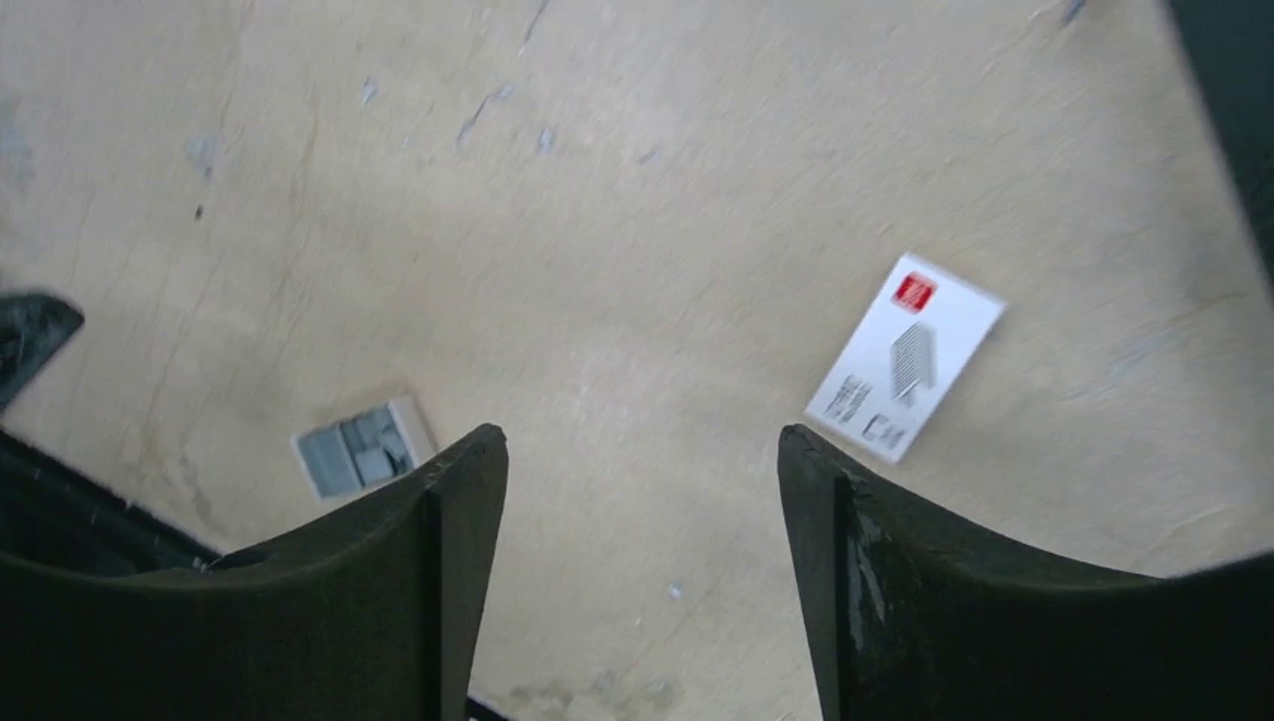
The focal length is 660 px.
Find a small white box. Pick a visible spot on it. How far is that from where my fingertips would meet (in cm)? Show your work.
Where the fingertips would meet: at (641, 438), depth ≈ 15.0 cm
Small white box: at (930, 316), depth ≈ 17.8 cm
Forward = object depth − fingertip depth = 17.8 − 15.0 = 2.8 cm
Right of the fingertips ≈ 7.9 cm
Down from the fingertips ≈ -3.0 cm
Total distance = √(forward² + right² + down²) = √(2.8² + 7.9² + (-3.0)²) = 8.9 cm
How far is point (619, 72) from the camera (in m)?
0.20
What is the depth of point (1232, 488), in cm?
18.0
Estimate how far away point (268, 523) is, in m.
0.29
